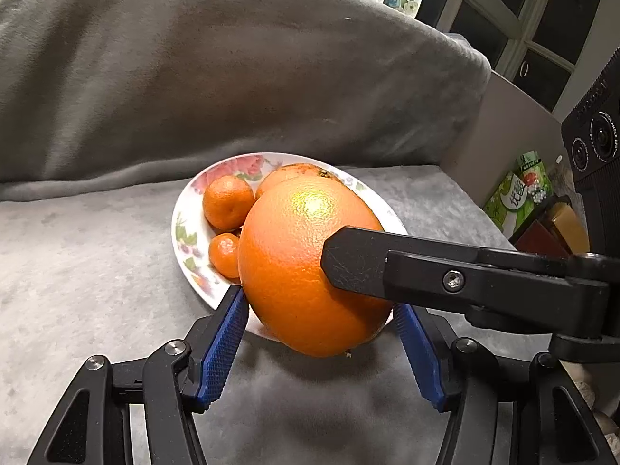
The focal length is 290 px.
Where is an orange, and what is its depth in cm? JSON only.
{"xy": [317, 318], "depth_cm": 9.4}
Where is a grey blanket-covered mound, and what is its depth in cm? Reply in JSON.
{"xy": [103, 72], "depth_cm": 15.3}
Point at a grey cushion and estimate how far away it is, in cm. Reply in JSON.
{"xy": [280, 454], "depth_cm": 11.2}
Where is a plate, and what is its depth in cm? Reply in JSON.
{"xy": [193, 233], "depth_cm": 17.8}
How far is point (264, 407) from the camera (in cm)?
13.1
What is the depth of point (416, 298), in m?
0.07
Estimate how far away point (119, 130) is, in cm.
19.2
